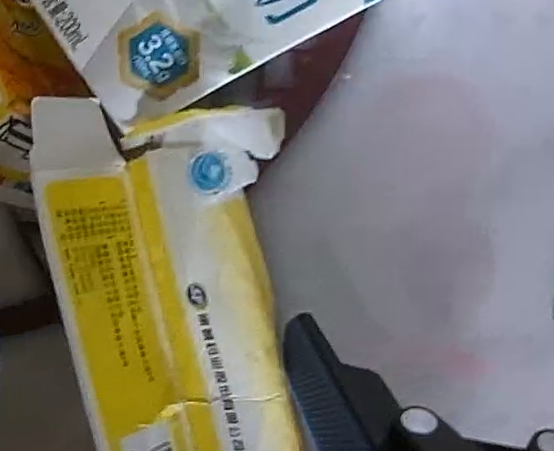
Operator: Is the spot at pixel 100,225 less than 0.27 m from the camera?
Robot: yes
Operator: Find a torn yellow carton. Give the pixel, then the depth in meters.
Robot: 187,327, 0.111 m
